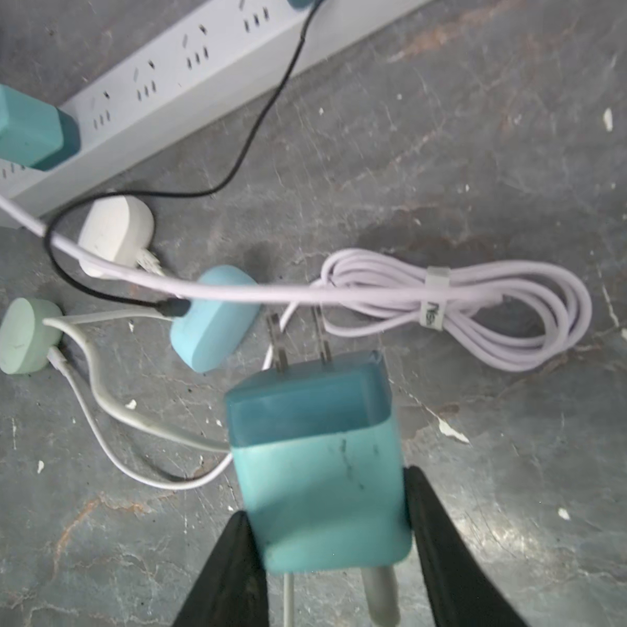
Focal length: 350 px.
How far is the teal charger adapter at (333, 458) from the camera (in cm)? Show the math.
Physical span ≈ 3.8 cm
Edge pixels: (236, 470), (401, 450)
Span in pixels = √((401 − 236)² + (470 − 450)²) = 166 px
Distance from the camera = focal length × physical span / span in pixels = 350 × 3.8 / 166 = 8.0 cm
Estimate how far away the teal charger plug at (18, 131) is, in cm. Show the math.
Physical span ≈ 4.7 cm
Edge pixels: (7, 160), (33, 97)
Span in pixels = √((33 − 7)² + (160 − 97)²) = 68 px
Distance from the camera = focal length × physical span / span in pixels = 350 × 4.7 / 68 = 24.2 cm
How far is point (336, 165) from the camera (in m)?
0.230
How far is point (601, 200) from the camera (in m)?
0.178
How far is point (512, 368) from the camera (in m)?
0.180
